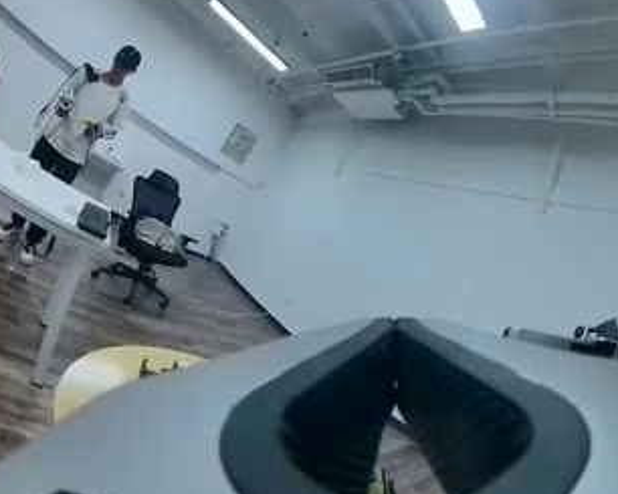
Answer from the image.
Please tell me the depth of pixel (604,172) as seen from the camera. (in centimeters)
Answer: 179.4 centimeters
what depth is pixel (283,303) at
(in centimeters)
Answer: 434.9 centimeters
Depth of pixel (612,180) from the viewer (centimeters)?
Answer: 173.1 centimeters
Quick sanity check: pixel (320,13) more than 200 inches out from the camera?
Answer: no
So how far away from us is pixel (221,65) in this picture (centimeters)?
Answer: 484.2 centimeters
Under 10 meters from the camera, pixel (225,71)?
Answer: yes
